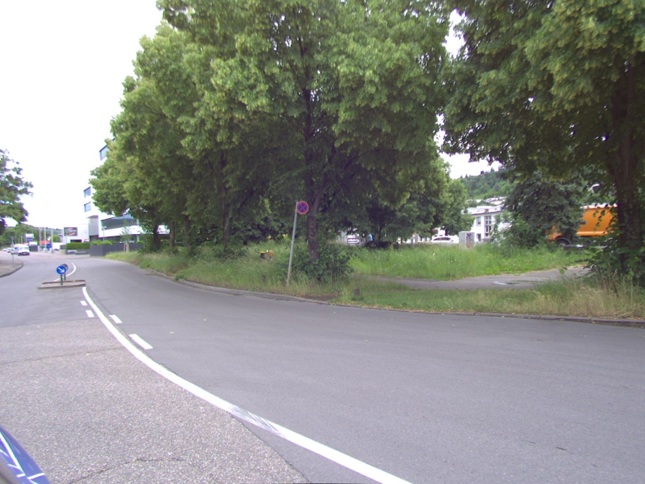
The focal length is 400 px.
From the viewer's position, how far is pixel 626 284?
29.1 feet

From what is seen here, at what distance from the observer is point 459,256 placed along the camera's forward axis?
20390mm

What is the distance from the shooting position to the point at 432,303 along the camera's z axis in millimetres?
10468

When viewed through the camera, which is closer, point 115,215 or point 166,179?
point 166,179

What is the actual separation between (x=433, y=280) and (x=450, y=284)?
4.43ft

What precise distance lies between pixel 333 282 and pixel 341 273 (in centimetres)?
49

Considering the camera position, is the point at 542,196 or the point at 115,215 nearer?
the point at 542,196

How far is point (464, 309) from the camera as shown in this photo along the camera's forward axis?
30.8 feet

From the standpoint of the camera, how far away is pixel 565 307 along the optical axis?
28.0ft

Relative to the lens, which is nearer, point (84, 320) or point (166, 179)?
point (84, 320)

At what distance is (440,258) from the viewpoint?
20.5 meters

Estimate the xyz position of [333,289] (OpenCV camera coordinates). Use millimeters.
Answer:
(382, 1516, 13121)

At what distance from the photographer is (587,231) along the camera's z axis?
28173mm

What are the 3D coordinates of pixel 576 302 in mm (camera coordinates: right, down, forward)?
(5380, 1246, 8527)

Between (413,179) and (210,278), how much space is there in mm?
9417

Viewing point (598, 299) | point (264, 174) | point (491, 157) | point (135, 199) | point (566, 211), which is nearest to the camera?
point (598, 299)

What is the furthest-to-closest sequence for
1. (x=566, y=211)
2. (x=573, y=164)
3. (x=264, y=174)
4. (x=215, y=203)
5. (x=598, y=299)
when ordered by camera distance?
(x=566, y=211), (x=215, y=203), (x=264, y=174), (x=573, y=164), (x=598, y=299)

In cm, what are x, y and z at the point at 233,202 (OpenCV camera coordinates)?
(-445, -193, 2009)

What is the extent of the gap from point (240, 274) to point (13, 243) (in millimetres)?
38883

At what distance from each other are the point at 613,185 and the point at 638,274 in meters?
2.74

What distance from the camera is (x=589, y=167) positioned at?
32.2 feet

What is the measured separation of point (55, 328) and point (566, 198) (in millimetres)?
25763

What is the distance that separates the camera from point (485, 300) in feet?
33.0
